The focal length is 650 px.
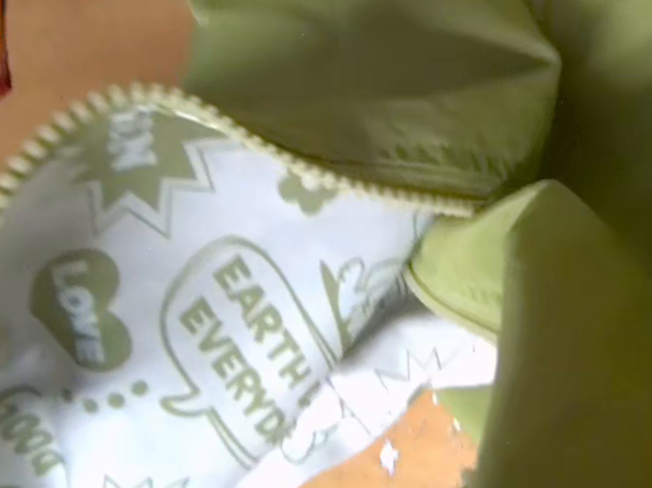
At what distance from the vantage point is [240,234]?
5.86 inches

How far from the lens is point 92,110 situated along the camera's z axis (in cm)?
12.2

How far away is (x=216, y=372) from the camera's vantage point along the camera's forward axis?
160 millimetres

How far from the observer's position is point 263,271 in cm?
15.4

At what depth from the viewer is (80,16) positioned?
460mm

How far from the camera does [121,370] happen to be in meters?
0.15

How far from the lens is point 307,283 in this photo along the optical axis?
6.21 inches

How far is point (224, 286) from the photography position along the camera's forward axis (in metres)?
0.15

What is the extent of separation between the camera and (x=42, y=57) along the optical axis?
1.600 feet
